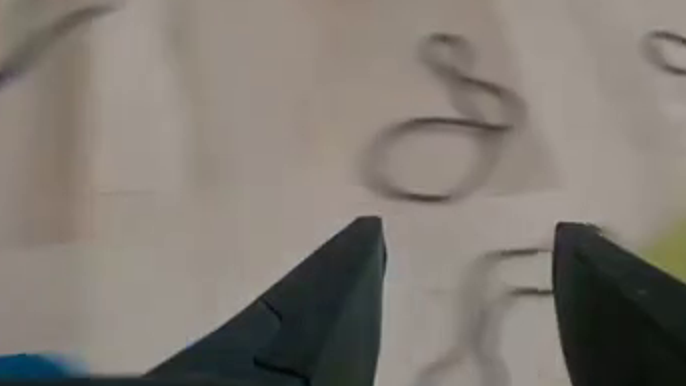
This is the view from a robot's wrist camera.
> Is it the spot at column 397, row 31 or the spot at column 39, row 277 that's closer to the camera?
spot at column 39, row 277
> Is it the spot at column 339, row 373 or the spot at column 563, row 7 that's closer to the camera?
spot at column 339, row 373
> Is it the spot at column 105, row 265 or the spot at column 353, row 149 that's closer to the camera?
spot at column 105, row 265
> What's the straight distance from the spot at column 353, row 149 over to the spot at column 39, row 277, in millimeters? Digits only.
148
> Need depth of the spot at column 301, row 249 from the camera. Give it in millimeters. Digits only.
303
